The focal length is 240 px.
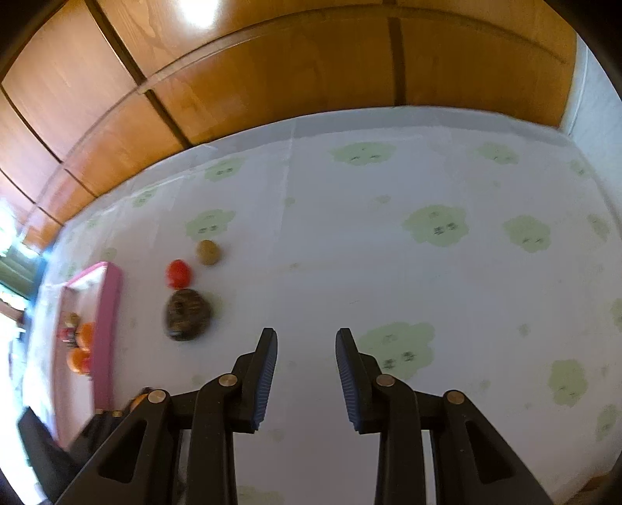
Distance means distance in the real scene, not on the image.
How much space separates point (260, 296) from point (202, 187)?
187 mm

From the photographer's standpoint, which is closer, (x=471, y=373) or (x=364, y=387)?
(x=364, y=387)

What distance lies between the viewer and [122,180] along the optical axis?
0.416 meters

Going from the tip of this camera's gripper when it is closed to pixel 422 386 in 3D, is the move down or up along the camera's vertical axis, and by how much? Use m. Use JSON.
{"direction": "down", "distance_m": 0.043}

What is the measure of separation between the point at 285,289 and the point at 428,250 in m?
0.122

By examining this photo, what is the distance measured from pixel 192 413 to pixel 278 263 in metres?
0.153

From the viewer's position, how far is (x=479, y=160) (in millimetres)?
201

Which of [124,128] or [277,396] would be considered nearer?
[277,396]

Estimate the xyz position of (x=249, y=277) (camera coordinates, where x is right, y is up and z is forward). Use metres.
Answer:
(-0.050, -0.006, 0.206)

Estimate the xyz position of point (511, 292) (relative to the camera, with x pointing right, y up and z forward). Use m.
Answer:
(0.168, -0.018, 0.141)

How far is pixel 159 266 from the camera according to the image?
0.242 meters

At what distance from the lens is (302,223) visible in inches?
8.52

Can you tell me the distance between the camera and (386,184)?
214mm

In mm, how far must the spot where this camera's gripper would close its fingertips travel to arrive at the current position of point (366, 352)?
53

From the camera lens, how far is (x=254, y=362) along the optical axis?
0.088 meters

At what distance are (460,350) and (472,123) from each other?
309 mm

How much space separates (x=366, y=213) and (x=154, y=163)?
44.9cm

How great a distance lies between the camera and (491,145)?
20.7 centimetres

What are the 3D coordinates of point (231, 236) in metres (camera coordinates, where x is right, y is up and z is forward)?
(-0.076, 0.035, 0.232)

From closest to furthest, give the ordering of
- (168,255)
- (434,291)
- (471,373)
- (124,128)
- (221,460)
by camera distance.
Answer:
(221,460) → (471,373) → (434,291) → (168,255) → (124,128)

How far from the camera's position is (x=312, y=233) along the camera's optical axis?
8.25 inches

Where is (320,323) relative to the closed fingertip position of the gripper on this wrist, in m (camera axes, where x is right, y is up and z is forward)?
(0.009, -0.002, 0.045)

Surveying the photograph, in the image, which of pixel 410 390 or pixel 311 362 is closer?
pixel 410 390

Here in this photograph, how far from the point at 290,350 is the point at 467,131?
33.9 cm

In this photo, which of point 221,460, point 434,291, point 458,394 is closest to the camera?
point 221,460

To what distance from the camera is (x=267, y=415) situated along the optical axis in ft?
0.495

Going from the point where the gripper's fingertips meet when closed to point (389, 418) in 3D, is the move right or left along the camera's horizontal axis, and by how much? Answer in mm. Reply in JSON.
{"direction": "right", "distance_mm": 24}
